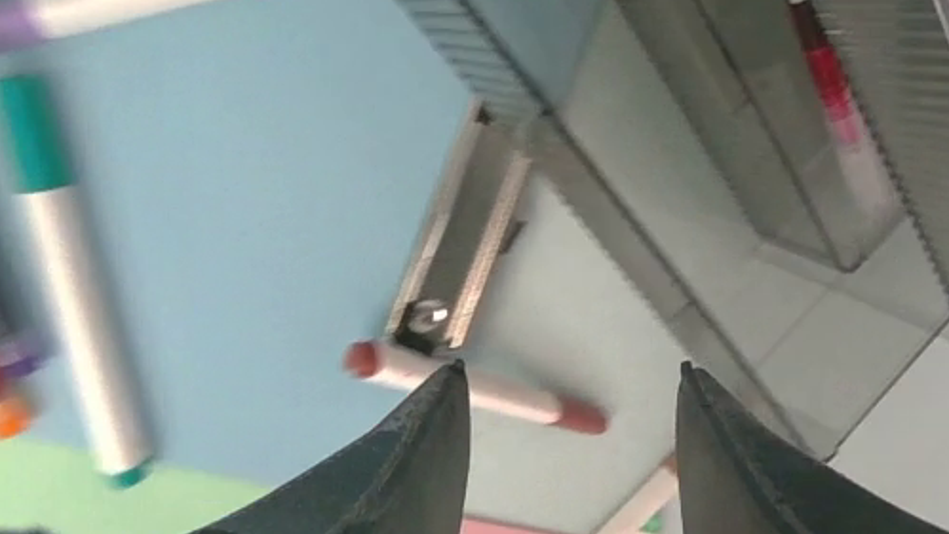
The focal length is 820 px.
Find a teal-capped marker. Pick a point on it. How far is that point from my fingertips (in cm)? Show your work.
Where the fingertips would meet: pixel (572, 380), depth ≈ 14.9 cm
Teal-capped marker: pixel (90, 343), depth ≈ 23.6 cm
Forward = object depth - fingertip depth = 23.6 - 14.9 = 8.7 cm
Right of the fingertips ≈ -14.1 cm
Down from the fingertips ≈ -0.1 cm
Straight-line distance = sqrt(forward^2 + right^2 + down^2) = sqrt(8.7^2 + (-14.1)^2 + (-0.1)^2) = 16.6 cm
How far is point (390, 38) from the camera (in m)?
0.261
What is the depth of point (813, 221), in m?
0.297
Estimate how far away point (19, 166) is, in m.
0.219
